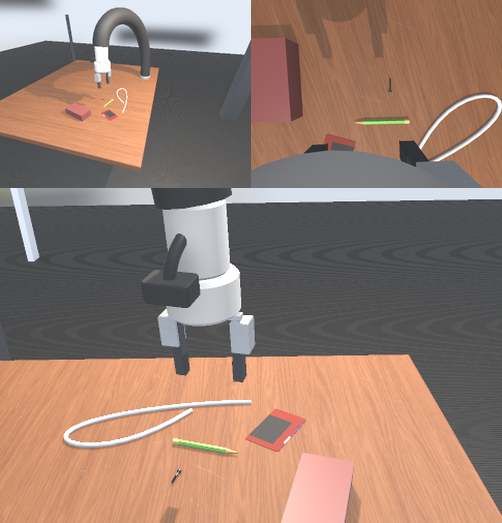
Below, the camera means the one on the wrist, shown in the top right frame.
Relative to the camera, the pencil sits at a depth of 24cm.
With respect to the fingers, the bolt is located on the right.
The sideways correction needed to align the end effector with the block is 13cm to the left.
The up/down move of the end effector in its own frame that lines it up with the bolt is 6cm up.
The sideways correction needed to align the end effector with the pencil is 3cm to the right.
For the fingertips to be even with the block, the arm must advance 9cm.
